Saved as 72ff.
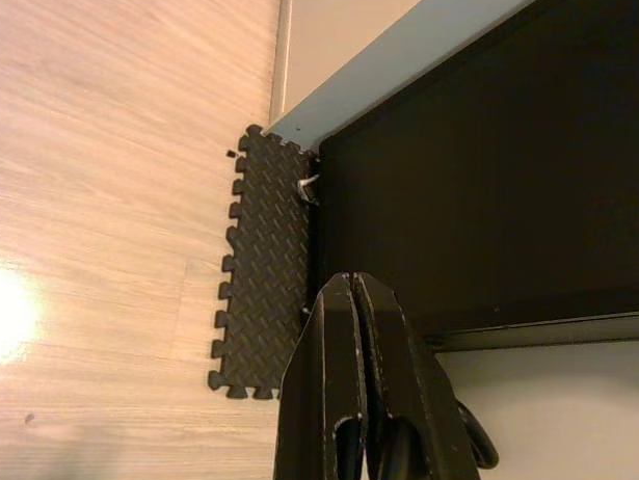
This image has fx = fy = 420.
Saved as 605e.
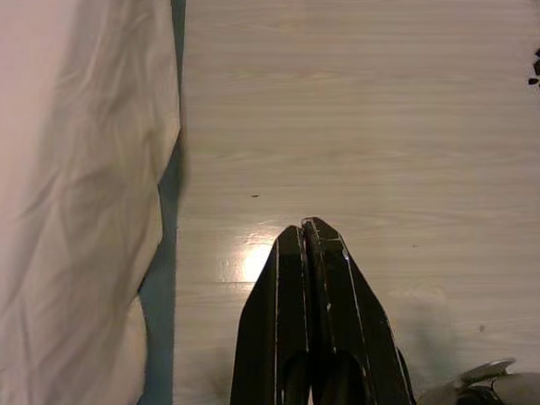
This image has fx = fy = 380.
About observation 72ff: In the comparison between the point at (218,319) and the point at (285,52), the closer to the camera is the point at (218,319).
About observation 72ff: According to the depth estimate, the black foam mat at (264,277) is thirty-four inches from the camera.
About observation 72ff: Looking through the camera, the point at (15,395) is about twenty-three inches away.
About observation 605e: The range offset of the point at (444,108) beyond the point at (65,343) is twenty-two inches.
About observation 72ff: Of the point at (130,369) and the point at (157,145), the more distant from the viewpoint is the point at (157,145).
